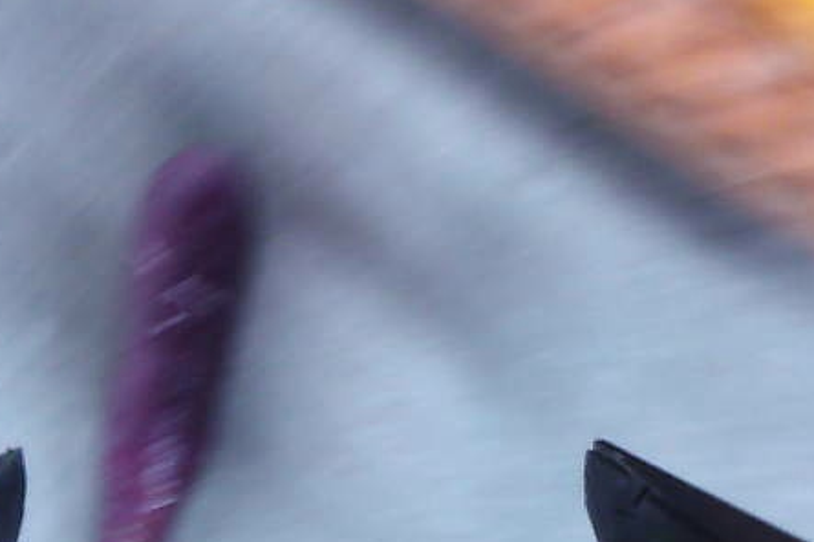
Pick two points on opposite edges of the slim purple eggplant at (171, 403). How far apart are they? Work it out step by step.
Actual size: about 3.5 cm
Endpoints: (112, 394), (213, 410)
Size in the image = sqrt((213 - 112)^2 + (410 - 394)^2) = 102 px
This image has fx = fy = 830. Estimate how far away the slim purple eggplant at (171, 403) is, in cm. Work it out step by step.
Depth = focal length * actual size / size in the image = 830 * 3.5 / 102 = 28.5 cm
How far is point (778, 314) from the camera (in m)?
0.278
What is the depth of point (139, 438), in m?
0.273
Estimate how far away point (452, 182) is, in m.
0.306
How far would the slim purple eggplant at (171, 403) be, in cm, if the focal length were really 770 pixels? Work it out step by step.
Depth = focal length * actual size / size in the image = 770 * 3.5 / 102 = 26.4 cm
